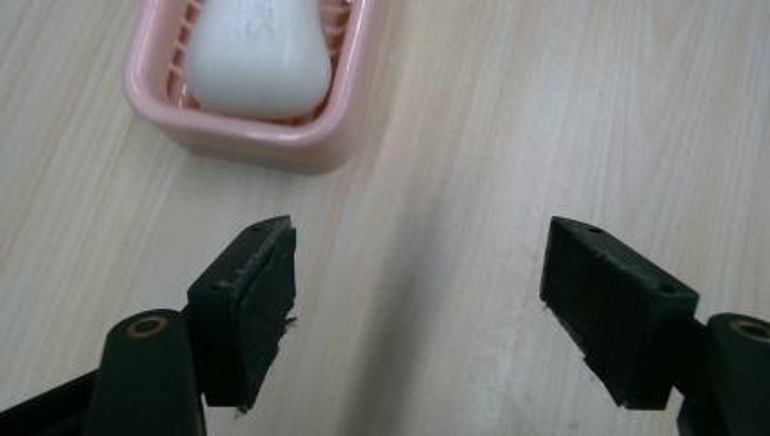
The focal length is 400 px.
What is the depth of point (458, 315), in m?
0.16
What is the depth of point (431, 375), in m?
0.16
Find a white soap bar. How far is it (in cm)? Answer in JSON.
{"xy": [258, 64], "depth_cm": 12.7}
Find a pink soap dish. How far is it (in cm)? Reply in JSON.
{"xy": [306, 144], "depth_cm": 13.8}
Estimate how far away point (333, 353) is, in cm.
15.9
